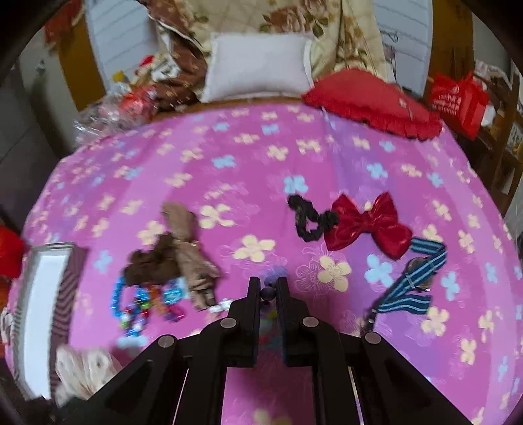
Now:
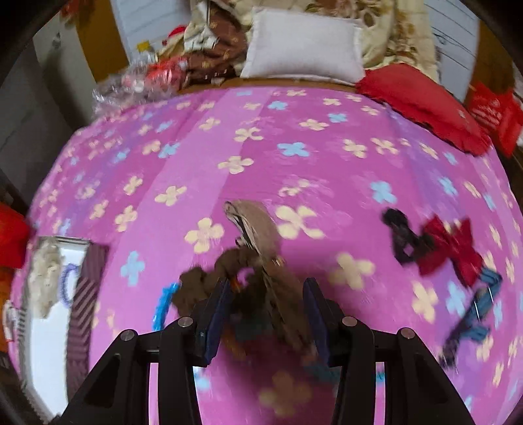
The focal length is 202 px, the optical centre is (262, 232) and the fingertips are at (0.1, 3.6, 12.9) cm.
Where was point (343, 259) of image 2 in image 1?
[247, 240]
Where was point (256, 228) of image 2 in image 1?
[177, 220]
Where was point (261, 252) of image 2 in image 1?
[178, 237]
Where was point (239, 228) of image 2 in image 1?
[166, 221]
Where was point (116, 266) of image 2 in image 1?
[92, 262]
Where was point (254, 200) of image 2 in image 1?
[180, 202]
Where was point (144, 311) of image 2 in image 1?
[108, 290]
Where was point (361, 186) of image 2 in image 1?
[275, 182]
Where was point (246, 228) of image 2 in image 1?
[171, 221]
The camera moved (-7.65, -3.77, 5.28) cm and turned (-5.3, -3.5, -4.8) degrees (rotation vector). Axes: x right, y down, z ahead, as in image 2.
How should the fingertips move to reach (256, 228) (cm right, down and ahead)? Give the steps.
Same point in image 1: (177, 220)
Lens distortion: too large to triangulate
Depth ≈ 16.5 cm
Right of the camera = (x - centre x) * depth / focal length = (256 - 262) * 16.5 / 202 = -0.5 cm
Down from the camera = (y - centre y) * depth / focal length = (228 - 232) * 16.5 / 202 = -0.3 cm
Offset = (right, down, depth) - fingertips = (-0.5, -0.3, 16.5) - (0.1, 3.6, 12.9) = (-0.6, -3.9, 3.6) cm
Between the fingers? no
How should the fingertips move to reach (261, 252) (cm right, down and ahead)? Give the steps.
Same point in image 1: (178, 237)
Lens distortion: too large to triangulate
Depth ≈ 15.8 cm
Right of the camera = (x - centre x) * depth / focal length = (261 - 262) * 15.8 / 202 = -0.1 cm
Down from the camera = (y - centre y) * depth / focal length = (252 - 232) * 15.8 / 202 = 1.6 cm
Offset = (right, down, depth) - fingertips = (-0.1, 1.6, 15.8) - (0.1, 3.6, 12.9) = (-0.2, -2.0, 2.9) cm
Between the fingers? no
